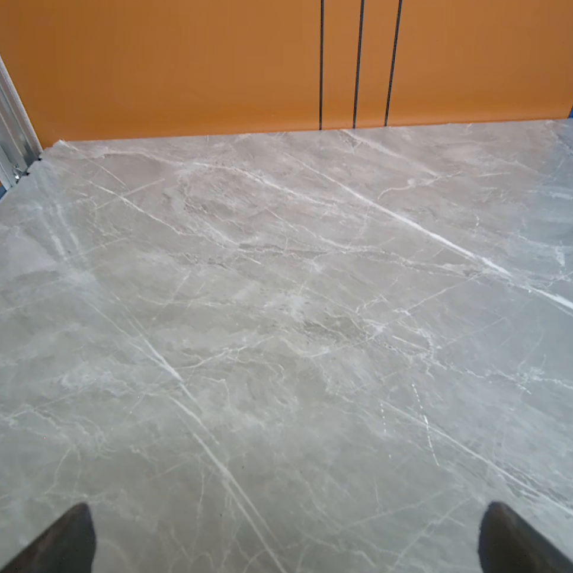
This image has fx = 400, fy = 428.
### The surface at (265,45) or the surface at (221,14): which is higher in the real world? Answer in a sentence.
The surface at (221,14) is higher.

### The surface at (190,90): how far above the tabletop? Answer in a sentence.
It's 3.5 centimetres up.

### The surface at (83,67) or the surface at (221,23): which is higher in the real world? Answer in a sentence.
It's the surface at (221,23).

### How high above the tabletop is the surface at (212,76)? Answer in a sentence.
Its height is 4.6 centimetres.

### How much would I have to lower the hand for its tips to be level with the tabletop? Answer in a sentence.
The drop is 7.7 centimetres.

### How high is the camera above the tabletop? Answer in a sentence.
It's 17.9 centimetres up.

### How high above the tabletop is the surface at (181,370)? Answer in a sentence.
It's 0.0 centimetres up.

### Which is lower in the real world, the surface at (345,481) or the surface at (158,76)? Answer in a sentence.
The surface at (345,481) is lower.

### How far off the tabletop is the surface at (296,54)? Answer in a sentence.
Its height is 6.2 centimetres.

